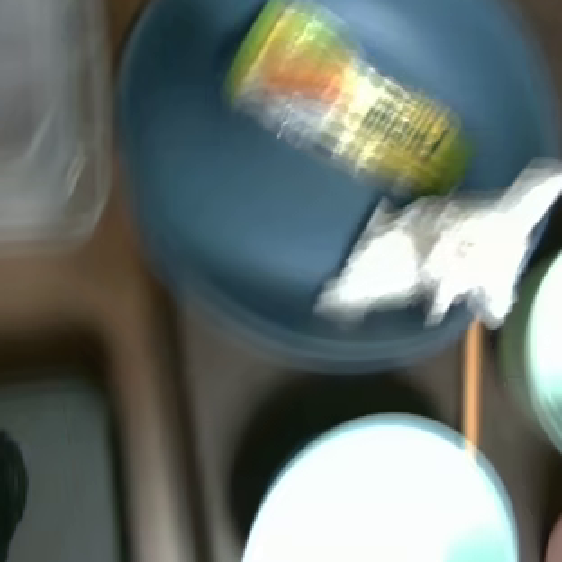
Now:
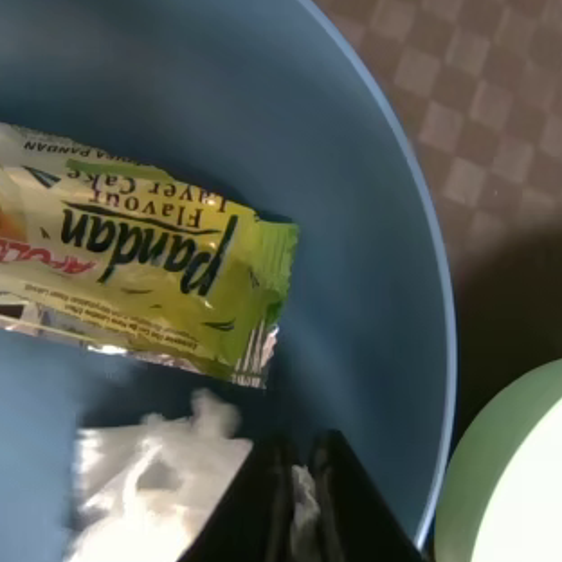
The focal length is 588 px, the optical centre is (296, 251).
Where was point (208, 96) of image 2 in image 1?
[451, 72]
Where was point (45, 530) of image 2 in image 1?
[316, 255]
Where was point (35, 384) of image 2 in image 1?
[329, 183]
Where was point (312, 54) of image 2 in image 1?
[516, 61]
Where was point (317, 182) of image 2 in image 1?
[495, 121]
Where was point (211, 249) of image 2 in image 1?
[435, 140]
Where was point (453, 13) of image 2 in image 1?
[558, 76]
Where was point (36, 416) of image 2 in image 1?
[326, 199]
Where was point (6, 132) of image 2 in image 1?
[359, 61]
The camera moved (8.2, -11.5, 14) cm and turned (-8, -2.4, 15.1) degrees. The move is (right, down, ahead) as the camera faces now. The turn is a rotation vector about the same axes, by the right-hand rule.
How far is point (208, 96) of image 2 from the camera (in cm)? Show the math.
In image 1: (451, 72)
Lens distortion: small
Corrected for the turn = (451, 72) rotated by (8, 2.4, -15.1) degrees = (420, -65)
Disparity in x = 420 - 208 = 212 px
Pixels from centre = 420 - 296 = 124 px
Depth = (focal length * move right - pixels from centre * move ahead) / disparity = (588 * 8.2 - 124 * 14) / 212 = (4821.6 - 1736) / 212 = 3085.6 / 212 = 14.6 cm
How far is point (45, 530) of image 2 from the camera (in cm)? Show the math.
In image 1: (316, 255)
Lens distortion: small
Corrected for the turn = (316, 255) rotated by (8, 2.4, -15.1) degrees = (330, 165)
Disparity in y = 165 - 530 = -365 px
Pixels from centre = 165 - 251 = -86 px
Depth = (focal length * move down - pixels from centre * move ahead) / disparity = (588 * (-11.5) - (-86) * 14) / (-365) = (-6762 - (-1204)) / (-365) = -5558 / (-365) = 15.2 cm
